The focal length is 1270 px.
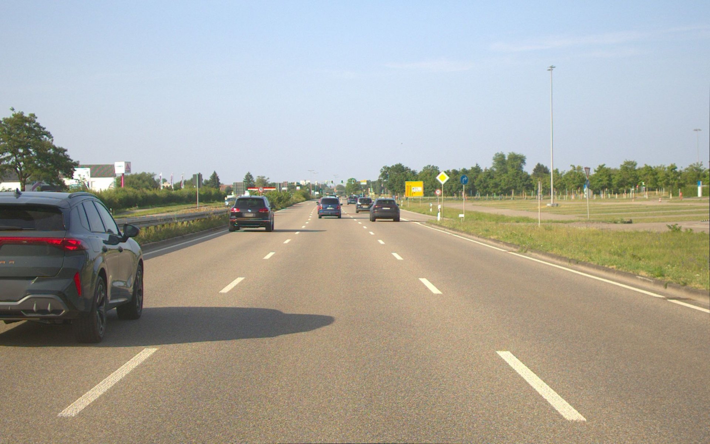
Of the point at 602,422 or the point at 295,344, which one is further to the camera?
the point at 295,344

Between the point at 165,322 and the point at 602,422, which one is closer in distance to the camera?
the point at 602,422

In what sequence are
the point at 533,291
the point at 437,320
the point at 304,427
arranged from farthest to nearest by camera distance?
1. the point at 533,291
2. the point at 437,320
3. the point at 304,427

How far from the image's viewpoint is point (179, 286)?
21.7 meters

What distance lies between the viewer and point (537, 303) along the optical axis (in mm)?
18955

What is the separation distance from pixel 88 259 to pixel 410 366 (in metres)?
3.29

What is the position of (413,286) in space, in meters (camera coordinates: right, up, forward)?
(1.07, -1.21, 22.41)

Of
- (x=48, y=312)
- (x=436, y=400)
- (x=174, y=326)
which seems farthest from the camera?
(x=174, y=326)

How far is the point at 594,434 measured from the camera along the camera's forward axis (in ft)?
27.5

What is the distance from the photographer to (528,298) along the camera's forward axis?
1986 centimetres

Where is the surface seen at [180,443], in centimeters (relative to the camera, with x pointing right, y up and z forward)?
(-108, -141, 792)

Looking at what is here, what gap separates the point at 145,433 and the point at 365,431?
145 cm

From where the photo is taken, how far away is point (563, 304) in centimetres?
1898

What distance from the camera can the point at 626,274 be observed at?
84.5ft

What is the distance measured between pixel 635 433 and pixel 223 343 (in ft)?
19.2

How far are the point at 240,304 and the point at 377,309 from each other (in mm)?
2077

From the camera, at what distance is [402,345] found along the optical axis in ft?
43.8

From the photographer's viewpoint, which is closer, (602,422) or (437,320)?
(602,422)

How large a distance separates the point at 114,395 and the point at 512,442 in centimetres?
340

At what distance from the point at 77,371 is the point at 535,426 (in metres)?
4.51

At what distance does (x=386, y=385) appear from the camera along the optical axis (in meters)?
10.5

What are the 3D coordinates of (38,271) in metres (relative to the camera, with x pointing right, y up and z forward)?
(-2.86, -0.49, 11.54)

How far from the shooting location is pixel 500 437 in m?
8.25
